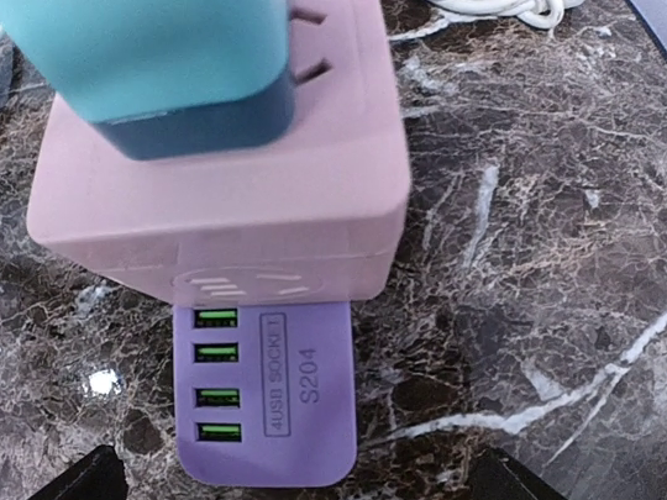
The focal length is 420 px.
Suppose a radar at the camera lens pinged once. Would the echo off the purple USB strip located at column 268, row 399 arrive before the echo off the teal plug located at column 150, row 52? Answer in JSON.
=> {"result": "no"}
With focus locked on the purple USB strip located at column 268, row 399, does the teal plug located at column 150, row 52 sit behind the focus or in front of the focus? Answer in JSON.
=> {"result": "in front of the focus"}
